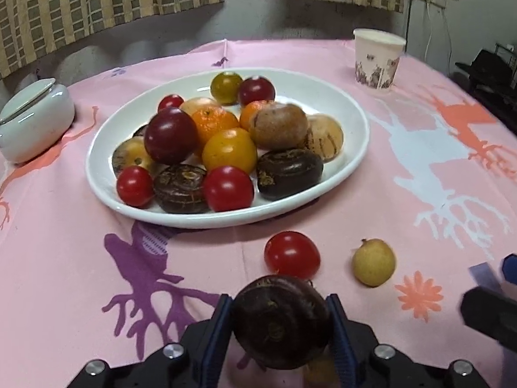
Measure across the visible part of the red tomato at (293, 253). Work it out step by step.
Physical size ≈ 3.2 cm
Opposite edges: (264, 248), (320, 259)
Size in pixels = √((320 - 264)² + (259 - 248)²) = 57 px
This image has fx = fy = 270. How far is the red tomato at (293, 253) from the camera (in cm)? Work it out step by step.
Distance from the camera = focal length · physical size / size in pixels = 270 · 3.2 / 57 = 15.2 cm
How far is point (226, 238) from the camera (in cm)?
17.3
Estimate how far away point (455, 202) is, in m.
0.20
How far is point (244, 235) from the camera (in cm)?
17.5
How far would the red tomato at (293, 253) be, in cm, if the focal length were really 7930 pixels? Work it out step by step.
Distance from the camera = focal length · physical size / size in pixels = 7930 · 3.2 / 57 = 445.2 cm
